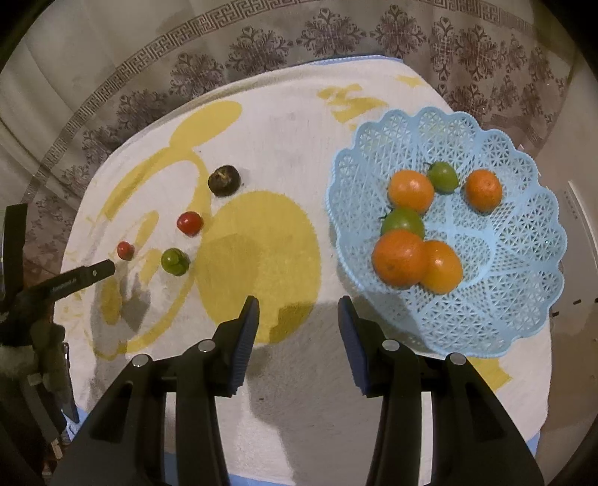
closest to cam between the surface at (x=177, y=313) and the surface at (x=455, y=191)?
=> the surface at (x=455, y=191)
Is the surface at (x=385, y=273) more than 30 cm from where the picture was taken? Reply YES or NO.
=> NO
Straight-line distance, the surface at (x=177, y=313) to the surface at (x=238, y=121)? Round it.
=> approx. 28 cm
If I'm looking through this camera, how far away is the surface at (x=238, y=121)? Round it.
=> approx. 31 cm
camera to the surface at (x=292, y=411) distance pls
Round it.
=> approx. 15 cm
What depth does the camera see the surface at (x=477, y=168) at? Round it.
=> approx. 17 cm
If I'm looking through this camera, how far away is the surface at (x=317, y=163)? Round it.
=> approx. 24 cm
